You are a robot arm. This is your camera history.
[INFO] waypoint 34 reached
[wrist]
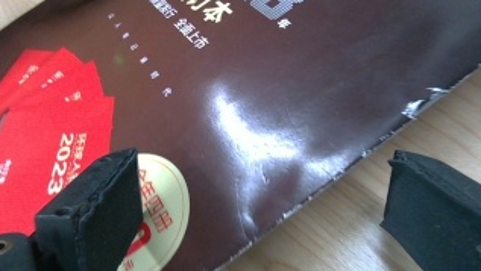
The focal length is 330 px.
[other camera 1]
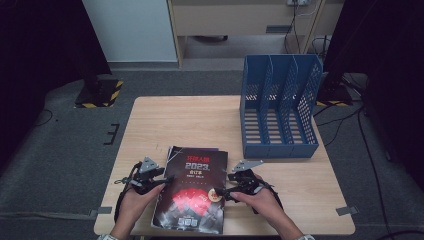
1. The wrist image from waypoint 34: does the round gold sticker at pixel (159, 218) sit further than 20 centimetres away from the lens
no
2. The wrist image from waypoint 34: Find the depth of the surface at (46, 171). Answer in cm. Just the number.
12.4
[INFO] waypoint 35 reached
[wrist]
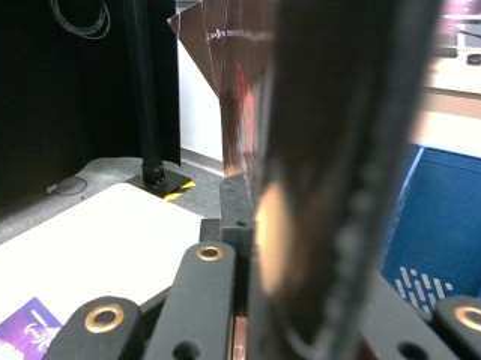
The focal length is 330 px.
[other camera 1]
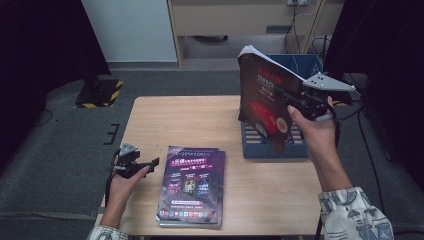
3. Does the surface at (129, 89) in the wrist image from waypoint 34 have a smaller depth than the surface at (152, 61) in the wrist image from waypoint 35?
yes
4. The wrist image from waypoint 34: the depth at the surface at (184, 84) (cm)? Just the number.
13.4
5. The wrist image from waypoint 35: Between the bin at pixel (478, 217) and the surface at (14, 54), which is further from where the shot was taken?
surface at (14, 54)
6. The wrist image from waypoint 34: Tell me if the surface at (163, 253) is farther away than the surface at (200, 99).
no
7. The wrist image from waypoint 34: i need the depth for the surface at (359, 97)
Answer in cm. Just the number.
10.8
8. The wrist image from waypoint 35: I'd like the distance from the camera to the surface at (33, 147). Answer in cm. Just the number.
146.6
